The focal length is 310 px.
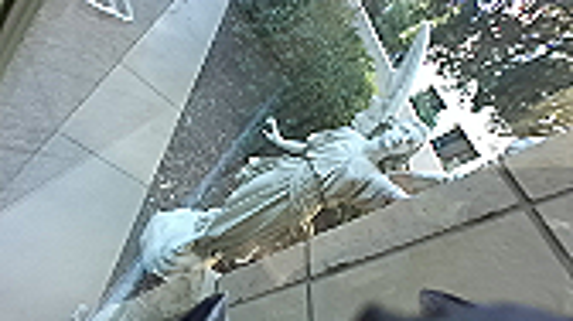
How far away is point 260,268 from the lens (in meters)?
0.668

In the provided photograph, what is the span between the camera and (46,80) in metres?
1.466

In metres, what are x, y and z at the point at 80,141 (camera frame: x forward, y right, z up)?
(1.479, -0.985, 0.090)

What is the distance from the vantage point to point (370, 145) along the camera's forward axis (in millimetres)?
1086

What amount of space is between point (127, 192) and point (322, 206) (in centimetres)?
105.4

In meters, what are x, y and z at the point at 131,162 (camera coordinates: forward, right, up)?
(1.666, -0.832, -0.009)

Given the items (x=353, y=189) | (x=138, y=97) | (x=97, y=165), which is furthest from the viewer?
(x=138, y=97)

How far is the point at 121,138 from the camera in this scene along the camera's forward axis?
1680mm

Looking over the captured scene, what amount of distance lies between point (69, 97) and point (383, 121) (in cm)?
149.8

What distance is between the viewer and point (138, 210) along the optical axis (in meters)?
1.553

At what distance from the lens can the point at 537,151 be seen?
0.446 m

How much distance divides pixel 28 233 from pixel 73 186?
0.865 ft

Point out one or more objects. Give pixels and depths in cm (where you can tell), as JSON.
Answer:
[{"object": "pale winged statue", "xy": [267, 199], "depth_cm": 107.5}, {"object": "green bush", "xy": [315, 76]}]

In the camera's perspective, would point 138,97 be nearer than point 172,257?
No

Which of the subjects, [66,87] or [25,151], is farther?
[66,87]

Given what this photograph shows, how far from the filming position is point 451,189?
50.2 cm

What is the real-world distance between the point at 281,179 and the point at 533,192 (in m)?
0.743

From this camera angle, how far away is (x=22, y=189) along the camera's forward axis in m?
1.175
